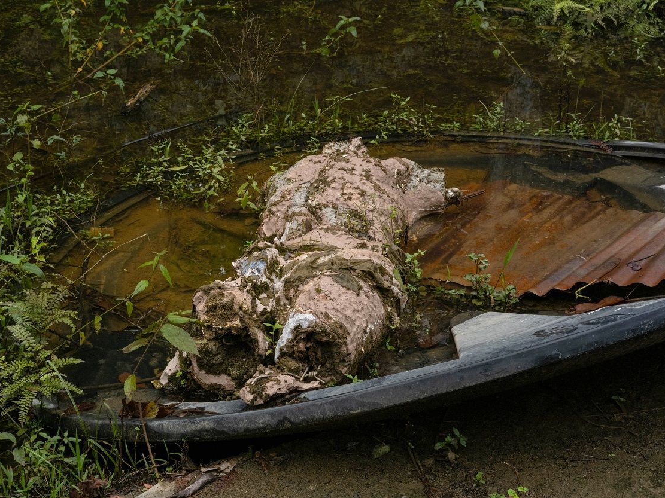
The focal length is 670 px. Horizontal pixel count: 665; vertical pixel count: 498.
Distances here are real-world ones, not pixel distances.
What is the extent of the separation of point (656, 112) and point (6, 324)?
17.5 feet

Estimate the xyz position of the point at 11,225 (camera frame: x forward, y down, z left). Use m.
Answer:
(4.12, -0.15, 1.97)

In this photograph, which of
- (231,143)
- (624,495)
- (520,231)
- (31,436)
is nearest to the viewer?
(624,495)

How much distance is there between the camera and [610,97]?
20.2 feet

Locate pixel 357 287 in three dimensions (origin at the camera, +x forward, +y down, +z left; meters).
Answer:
(3.00, 0.17, -0.11)

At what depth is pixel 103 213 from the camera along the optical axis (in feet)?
15.3

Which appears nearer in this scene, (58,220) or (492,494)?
(492,494)

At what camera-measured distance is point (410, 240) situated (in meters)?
4.13

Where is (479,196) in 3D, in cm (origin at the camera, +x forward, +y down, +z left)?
(448, -35, -97)

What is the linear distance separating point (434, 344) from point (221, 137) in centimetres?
312

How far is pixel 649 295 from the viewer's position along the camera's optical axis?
3.01 m

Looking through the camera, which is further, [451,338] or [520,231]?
[520,231]

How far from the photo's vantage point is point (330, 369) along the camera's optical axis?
2.80m

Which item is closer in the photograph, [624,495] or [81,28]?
[624,495]

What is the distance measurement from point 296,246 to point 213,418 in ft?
3.57

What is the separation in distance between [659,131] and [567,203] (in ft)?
6.23

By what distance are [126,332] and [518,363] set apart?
2112mm

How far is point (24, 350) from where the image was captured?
3037 millimetres

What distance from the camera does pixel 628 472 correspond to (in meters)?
2.38

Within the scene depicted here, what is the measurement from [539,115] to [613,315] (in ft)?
12.2

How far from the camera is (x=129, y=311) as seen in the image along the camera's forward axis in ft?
10.6

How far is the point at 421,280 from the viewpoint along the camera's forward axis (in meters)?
3.72

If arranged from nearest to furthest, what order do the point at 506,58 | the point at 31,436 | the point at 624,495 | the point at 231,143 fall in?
the point at 624,495
the point at 31,436
the point at 231,143
the point at 506,58
